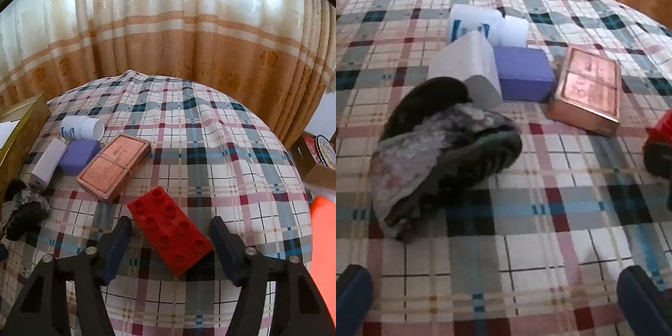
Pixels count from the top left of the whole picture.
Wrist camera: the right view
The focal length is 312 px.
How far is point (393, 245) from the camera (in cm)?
12.3
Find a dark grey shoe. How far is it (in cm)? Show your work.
Pixel: (441, 154)
Edge pixels: (396, 106), (460, 193)
Size in the image = sqrt((460 - 396)^2 + (193 - 106)^2) = 108 px
True size: about 4.4 cm
Distance from the camera = focal length * true size / size in the image = 312 * 4.4 / 108 = 12.7 cm
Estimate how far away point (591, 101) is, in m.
0.171
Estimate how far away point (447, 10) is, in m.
0.266
